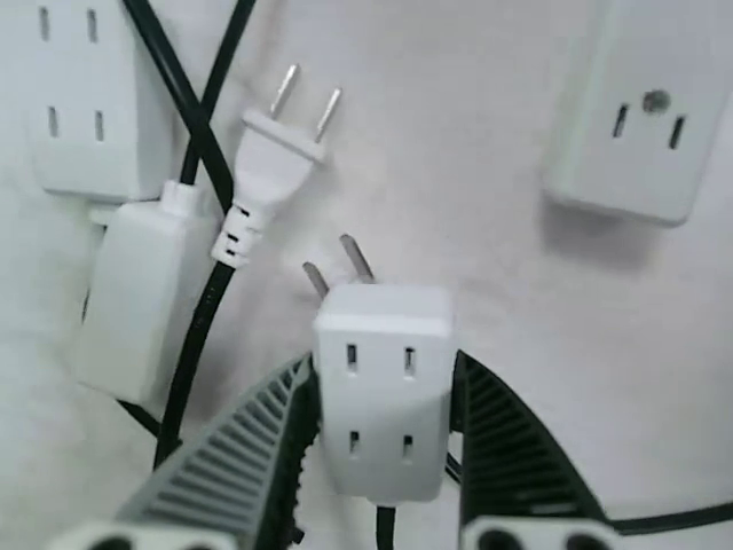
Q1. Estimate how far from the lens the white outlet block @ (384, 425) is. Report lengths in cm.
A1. I'd estimate 11.5 centimeters.

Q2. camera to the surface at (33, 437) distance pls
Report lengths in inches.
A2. It's about 6.4 inches away.

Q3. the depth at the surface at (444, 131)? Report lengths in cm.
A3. About 12.1 centimeters.

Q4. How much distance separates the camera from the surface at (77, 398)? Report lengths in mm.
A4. Close to 156 millimeters.

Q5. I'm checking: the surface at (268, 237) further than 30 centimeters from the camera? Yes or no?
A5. No.

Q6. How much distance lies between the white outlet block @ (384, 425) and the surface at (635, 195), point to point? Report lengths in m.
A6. Just about 0.074 meters.

